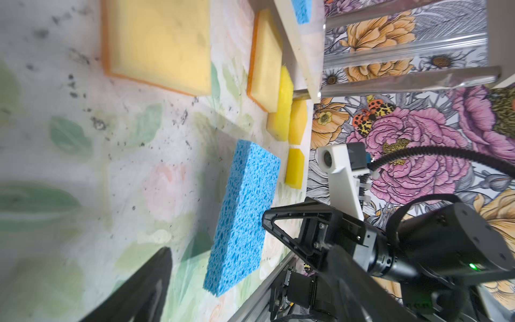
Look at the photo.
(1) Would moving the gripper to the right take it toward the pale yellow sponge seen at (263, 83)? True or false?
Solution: true
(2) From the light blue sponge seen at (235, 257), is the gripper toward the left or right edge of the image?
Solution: right
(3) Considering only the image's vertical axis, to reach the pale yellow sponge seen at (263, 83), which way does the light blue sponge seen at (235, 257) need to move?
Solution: up
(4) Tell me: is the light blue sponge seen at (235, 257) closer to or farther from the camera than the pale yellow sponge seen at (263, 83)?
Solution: closer
